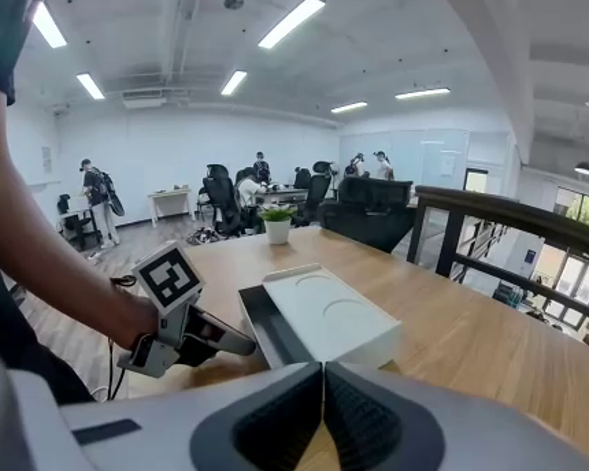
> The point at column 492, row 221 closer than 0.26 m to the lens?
No
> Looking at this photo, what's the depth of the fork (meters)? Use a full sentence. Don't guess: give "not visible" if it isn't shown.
not visible
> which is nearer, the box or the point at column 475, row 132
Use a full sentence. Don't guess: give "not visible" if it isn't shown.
From the camera's viewpoint, the closer of the box and the point at column 475, row 132 is the box.
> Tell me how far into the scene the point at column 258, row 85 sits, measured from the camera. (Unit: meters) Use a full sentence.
The camera sees the point at column 258, row 85 at a depth of 5.07 m.
